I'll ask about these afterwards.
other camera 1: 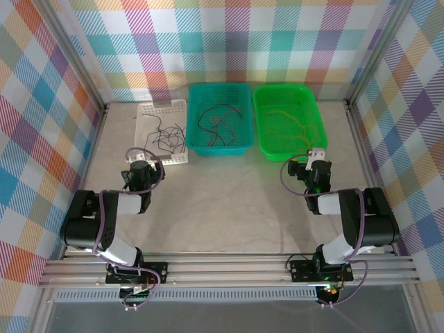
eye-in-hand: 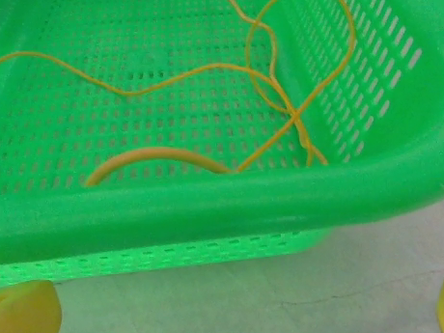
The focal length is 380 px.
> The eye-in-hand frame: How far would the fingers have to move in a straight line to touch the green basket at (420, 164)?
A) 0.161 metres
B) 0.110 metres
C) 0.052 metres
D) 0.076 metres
C
